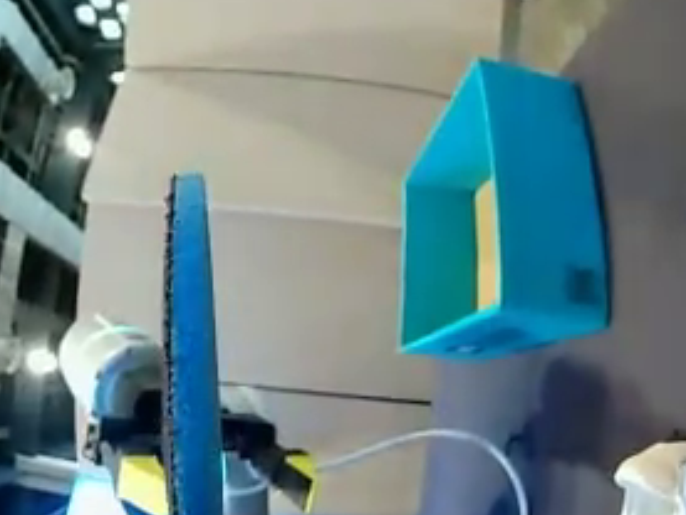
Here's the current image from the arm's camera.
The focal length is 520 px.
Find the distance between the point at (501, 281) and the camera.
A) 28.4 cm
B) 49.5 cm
B)
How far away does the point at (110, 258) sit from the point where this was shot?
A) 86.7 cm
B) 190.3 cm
B)
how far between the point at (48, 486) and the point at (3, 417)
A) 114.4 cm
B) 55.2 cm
A)
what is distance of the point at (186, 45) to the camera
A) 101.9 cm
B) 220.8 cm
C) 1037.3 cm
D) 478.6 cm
B)
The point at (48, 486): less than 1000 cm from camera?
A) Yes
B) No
A)
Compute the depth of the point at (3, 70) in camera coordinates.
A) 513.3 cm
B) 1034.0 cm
A)
